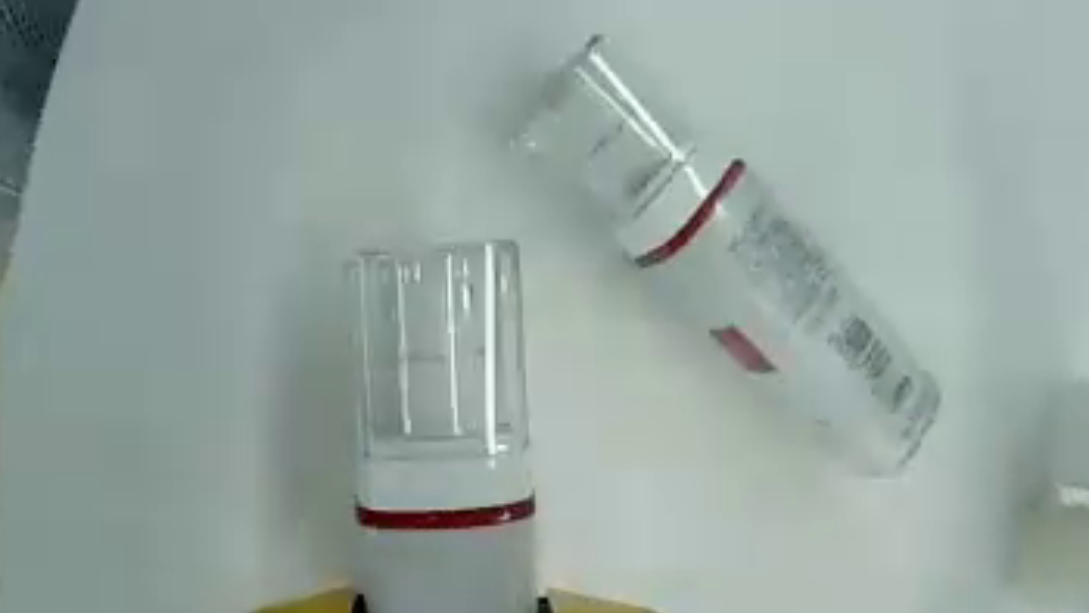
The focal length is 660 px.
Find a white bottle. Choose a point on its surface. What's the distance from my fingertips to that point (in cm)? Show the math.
Where the fingertips would meet: at (507, 577), depth ~ 12.8 cm
White bottle: at (443, 427), depth ~ 9.6 cm
Forward = object depth - fingertip depth = 9.6 - 12.8 = -3.2 cm
Right of the fingertips ~ -1.3 cm
Down from the fingertips ~ -3.8 cm
Distance = sqrt(forward**2 + right**2 + down**2) = sqrt((-3.2)**2 + (-1.3)**2 + (-3.8)**2) = 5.1 cm
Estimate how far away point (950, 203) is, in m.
0.16
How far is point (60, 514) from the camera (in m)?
0.13
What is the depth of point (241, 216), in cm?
14.2
